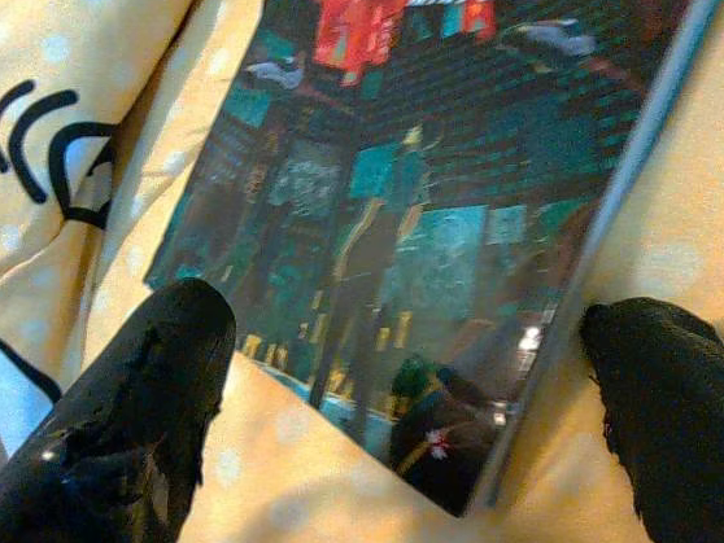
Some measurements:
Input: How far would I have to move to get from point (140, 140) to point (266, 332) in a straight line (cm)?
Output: 11.8 cm
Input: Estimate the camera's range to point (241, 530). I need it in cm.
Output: 14.1 cm
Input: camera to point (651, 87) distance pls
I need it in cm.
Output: 9.6 cm
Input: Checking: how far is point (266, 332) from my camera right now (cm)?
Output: 15.0 cm
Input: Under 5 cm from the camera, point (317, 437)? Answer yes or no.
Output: no
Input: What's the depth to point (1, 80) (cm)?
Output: 20.5 cm
